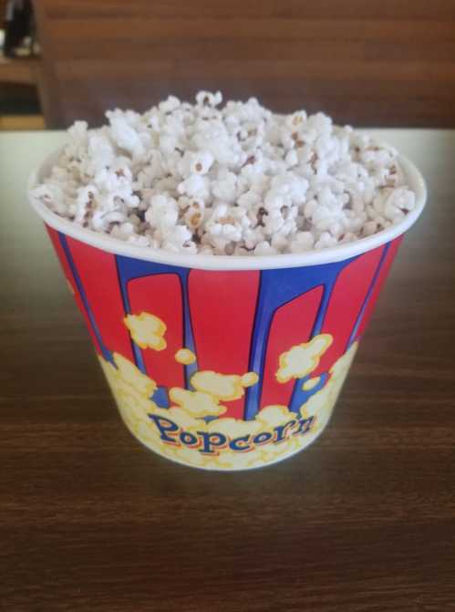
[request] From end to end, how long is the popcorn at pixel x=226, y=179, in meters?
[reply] about 0.202 m
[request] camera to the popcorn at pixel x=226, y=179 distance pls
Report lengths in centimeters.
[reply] about 46.3 cm
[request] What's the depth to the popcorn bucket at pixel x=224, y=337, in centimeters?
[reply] about 45.4 cm
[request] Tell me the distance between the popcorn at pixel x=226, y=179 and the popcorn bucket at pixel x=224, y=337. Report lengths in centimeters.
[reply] about 8.3 cm
